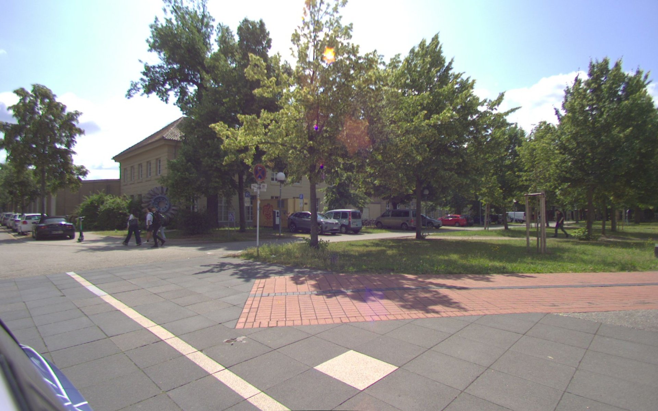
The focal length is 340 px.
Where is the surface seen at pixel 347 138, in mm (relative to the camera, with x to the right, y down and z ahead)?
(808, -2187, 11761)

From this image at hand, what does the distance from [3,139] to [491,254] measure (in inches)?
1072

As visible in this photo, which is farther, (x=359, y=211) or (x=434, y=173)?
(x=359, y=211)

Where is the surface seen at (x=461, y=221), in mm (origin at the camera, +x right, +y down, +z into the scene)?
(17166, 2008, 42605)

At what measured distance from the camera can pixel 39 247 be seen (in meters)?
15.6

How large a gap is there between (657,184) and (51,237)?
29.8 metres

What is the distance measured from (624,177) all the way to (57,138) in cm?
3257

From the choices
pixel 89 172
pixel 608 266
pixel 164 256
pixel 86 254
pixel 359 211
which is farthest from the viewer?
pixel 359 211

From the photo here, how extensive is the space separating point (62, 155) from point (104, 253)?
1338 cm

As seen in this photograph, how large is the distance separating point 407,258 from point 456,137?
5.59 metres

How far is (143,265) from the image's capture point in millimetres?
9781

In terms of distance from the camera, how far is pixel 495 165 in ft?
50.8

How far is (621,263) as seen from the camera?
9.51 metres

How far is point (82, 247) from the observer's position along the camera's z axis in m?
15.7

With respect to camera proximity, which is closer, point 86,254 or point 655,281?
point 655,281

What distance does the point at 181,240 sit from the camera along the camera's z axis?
20.0m

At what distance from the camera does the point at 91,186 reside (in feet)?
127

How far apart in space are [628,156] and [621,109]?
2.33 metres

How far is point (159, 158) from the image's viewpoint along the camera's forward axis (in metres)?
31.8

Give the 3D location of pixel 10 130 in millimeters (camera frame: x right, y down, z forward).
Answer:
(-18990, -4338, 20706)

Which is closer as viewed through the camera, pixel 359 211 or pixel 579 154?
pixel 579 154

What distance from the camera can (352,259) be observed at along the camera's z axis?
10471 millimetres

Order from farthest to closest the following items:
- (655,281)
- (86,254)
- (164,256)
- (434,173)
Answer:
(434,173)
(86,254)
(164,256)
(655,281)
